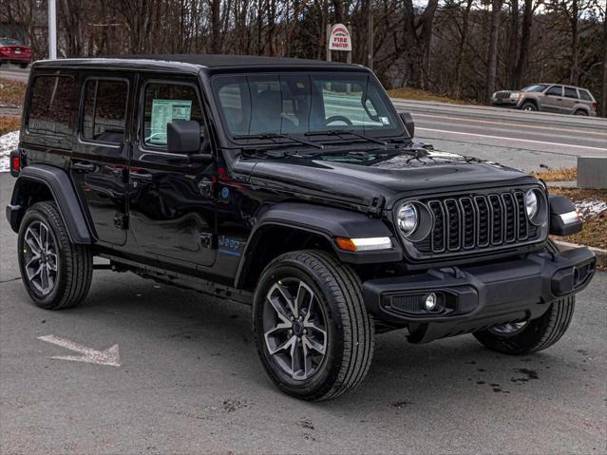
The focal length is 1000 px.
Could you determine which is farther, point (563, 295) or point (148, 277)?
point (148, 277)

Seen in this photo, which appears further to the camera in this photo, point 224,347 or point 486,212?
point 224,347

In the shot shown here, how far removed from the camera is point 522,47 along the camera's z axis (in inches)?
2062

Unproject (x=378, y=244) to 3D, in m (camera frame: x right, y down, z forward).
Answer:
(0.38, 0.09, 5.04)

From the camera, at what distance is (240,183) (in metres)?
5.86

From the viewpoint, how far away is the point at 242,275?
5.84 meters

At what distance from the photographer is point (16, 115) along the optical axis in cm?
2352

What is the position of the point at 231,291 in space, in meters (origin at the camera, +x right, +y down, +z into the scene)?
(-0.44, 0.39, 6.09)

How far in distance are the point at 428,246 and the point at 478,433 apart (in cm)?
98

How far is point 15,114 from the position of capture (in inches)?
940

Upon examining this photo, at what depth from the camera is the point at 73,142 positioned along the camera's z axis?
24.2ft

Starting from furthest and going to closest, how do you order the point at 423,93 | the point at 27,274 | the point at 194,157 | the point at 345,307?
the point at 423,93 > the point at 27,274 > the point at 194,157 > the point at 345,307

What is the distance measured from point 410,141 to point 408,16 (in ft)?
146

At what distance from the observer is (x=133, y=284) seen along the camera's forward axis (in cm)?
858

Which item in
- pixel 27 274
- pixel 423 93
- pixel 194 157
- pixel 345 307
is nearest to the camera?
pixel 345 307

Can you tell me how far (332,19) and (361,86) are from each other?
42769 millimetres

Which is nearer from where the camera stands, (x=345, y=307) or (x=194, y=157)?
(x=345, y=307)

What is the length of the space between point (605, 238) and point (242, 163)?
15.6 ft

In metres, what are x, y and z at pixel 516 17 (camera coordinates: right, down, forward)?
(11.72, -11.57, 55.03)

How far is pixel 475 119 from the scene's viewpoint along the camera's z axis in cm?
2659

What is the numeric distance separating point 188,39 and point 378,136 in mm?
30128

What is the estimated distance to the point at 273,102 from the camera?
21.0ft

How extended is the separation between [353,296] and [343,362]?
1.12 feet
